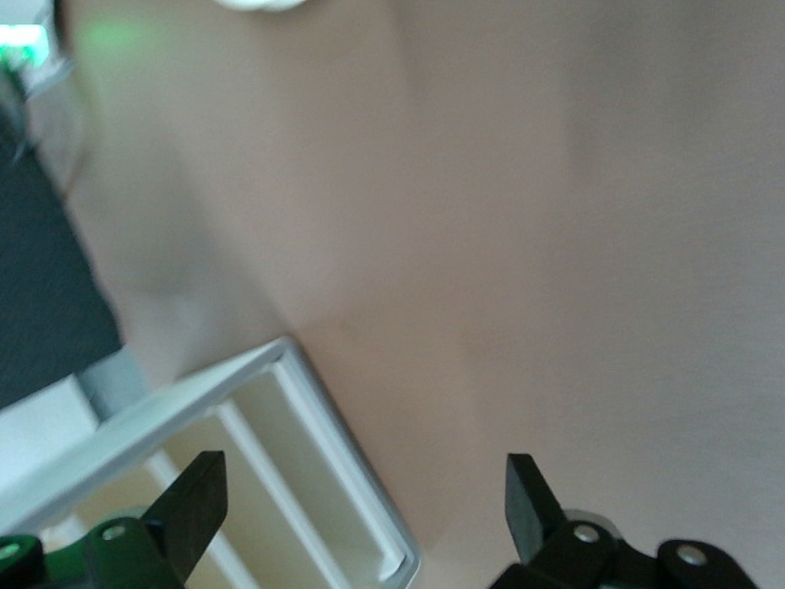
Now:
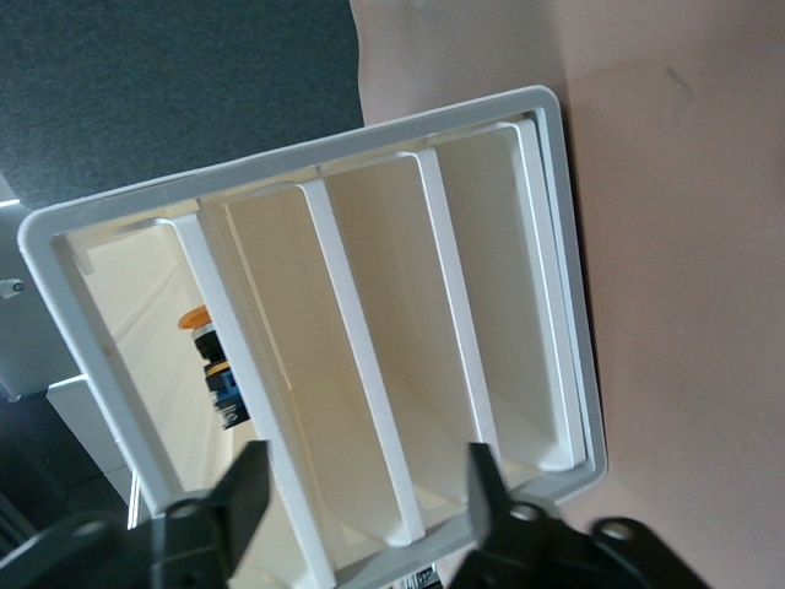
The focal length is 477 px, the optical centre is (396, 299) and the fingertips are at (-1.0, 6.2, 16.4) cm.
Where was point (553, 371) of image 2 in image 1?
[363, 508]
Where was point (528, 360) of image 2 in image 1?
[345, 509]
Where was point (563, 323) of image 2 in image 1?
[356, 475]
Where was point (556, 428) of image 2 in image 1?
[380, 546]
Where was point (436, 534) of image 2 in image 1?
out of view
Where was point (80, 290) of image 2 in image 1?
out of view
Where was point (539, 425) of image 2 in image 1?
[370, 550]
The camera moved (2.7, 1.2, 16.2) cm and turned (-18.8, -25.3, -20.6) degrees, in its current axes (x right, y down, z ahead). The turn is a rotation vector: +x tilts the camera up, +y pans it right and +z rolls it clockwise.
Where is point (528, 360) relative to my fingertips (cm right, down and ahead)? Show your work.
Same point in image 1: (345, 509)
Lens distortion: small, but the parallax is too slight for a reliable depth
Depth ≈ 37.2 cm
Right of the camera = (x - centre x) * depth / focal length = (528 - 396) * 37.2 / 477 = 10.3 cm
Down from the camera = (y - centre y) * depth / focal length = (360 - 299) * 37.2 / 477 = 4.8 cm
Offset = (right, down, depth) - fingertips = (10.3, 4.8, 37.2) - (-1.0, 6.2, 16.4) = (11.3, -1.4, 20.8) cm
Is that point where the fingertips would close? no
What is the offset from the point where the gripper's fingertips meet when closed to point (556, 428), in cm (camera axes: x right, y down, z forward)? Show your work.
Same point in image 1: (380, 546)
Lens distortion: small, but the parallax is too slight for a reliable depth
Depth ≈ 36.2 cm
Right of the camera = (x - centre x) * depth / focal length = (556 - 396) * 36.2 / 477 = 12.1 cm
Down from the camera = (y - centre y) * depth / focal length = (428 - 299) * 36.2 / 477 = 9.8 cm
Offset = (right, down, depth) - fingertips = (12.1, 9.8, 36.2) - (-1.0, 6.2, 16.4) = (13.1, 3.6, 19.8) cm
Is that point where the fingertips would close? no
